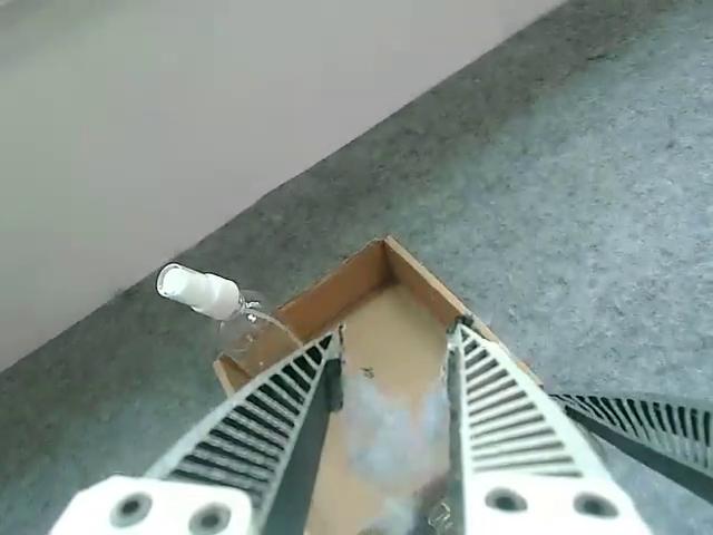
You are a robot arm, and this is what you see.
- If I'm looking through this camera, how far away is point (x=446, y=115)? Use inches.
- 17.8 inches
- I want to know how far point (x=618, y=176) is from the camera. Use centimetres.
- 36.8 centimetres
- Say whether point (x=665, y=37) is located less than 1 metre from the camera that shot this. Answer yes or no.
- yes
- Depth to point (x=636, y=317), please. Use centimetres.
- 31.1 centimetres
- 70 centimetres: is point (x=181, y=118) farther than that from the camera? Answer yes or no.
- no
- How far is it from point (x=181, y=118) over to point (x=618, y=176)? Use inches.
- 13.1 inches
